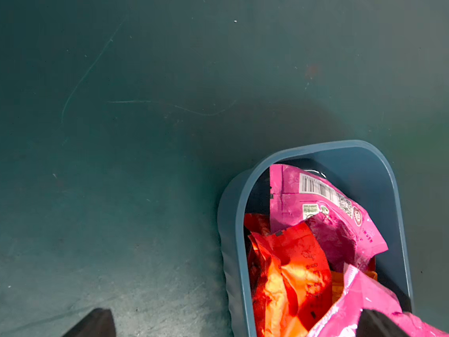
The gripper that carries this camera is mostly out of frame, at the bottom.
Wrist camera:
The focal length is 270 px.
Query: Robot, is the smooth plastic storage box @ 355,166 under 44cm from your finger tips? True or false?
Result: true
